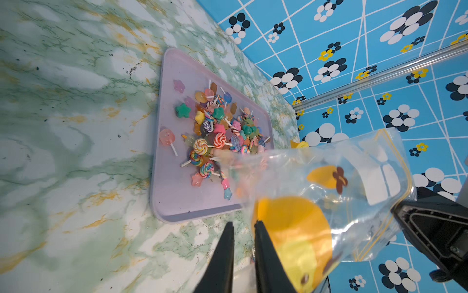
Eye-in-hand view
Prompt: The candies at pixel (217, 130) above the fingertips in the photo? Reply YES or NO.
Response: YES.

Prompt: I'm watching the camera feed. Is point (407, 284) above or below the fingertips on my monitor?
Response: Below.

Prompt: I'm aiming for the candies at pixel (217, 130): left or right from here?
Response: Left.

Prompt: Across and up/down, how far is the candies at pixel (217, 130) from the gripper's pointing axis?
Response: 4.4 cm left, 3.4 cm down.

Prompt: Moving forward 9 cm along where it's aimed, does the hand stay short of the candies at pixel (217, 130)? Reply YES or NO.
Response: YES.

